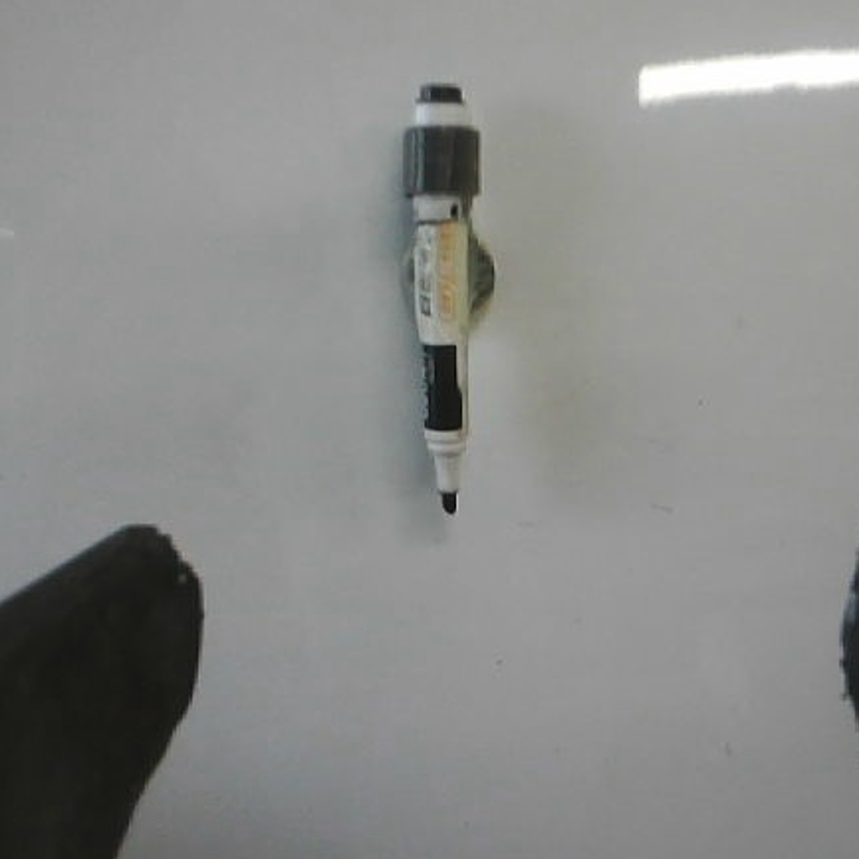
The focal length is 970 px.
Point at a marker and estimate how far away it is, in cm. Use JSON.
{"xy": [453, 270], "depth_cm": 28.0}
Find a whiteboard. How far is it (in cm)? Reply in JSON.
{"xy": [784, 310], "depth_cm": 32.7}
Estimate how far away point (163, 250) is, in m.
0.331
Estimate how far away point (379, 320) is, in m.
0.333
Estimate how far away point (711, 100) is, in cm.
31.4
